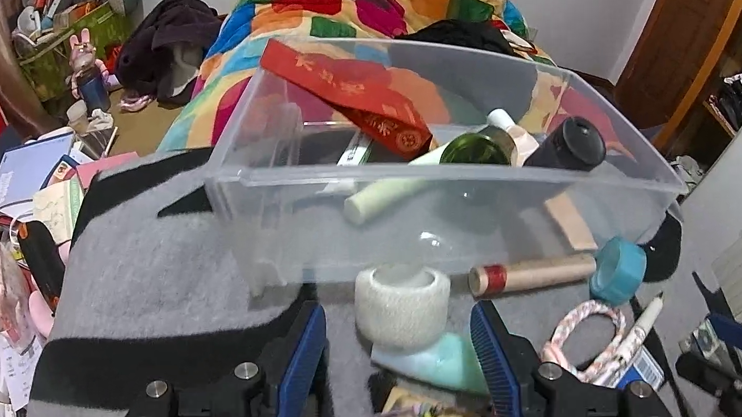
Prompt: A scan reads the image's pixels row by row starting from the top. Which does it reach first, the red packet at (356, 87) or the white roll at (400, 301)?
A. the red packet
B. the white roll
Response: A. the red packet

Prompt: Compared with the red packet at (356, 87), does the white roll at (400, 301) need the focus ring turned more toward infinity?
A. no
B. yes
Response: A. no

